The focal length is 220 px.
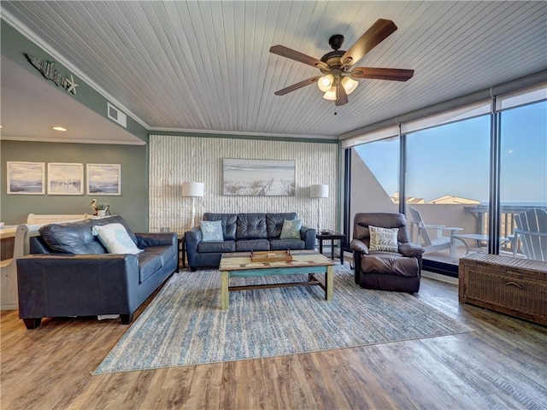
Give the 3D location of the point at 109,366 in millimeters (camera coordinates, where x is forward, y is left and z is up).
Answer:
(1588, 1180, -1168)

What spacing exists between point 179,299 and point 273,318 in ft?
3.97

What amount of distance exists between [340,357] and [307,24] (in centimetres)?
267

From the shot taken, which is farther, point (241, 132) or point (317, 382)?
point (241, 132)

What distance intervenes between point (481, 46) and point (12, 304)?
5.50m

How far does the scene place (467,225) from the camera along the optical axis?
338 cm

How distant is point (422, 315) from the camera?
232 cm

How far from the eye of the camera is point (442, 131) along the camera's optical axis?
11.7 ft

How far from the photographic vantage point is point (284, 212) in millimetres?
4977

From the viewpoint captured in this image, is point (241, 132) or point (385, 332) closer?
point (385, 332)

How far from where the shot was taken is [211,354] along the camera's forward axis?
1724 millimetres

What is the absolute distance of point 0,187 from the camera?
4.12 metres

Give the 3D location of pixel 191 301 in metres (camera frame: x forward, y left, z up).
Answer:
(2.62, 0.98, -1.15)

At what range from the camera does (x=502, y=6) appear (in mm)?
1642

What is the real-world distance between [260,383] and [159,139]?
4.62 m

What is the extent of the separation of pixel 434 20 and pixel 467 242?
123 inches

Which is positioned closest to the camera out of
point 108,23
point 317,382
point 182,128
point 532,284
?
point 317,382

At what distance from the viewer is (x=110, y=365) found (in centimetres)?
160

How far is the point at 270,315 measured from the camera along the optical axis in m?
2.31

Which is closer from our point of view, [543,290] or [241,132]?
[543,290]

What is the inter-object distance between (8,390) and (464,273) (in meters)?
4.16

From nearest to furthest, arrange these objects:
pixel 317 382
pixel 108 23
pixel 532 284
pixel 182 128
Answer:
pixel 317 382 < pixel 108 23 < pixel 532 284 < pixel 182 128

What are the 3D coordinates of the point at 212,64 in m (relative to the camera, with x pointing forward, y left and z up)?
(2.34, 0.65, 1.49)
